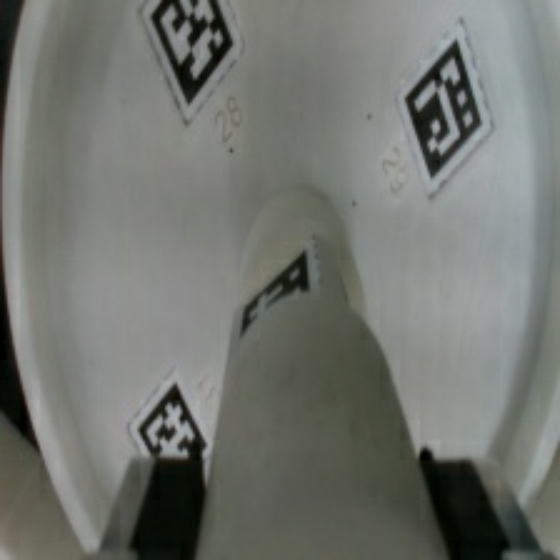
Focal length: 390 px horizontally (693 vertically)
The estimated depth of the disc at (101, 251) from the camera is 14.5 centimetres.
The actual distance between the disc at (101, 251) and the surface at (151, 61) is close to 4.3 centimetres.
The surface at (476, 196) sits 14.2 centimetres from the camera.
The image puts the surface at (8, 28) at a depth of 13.7 centimetres.
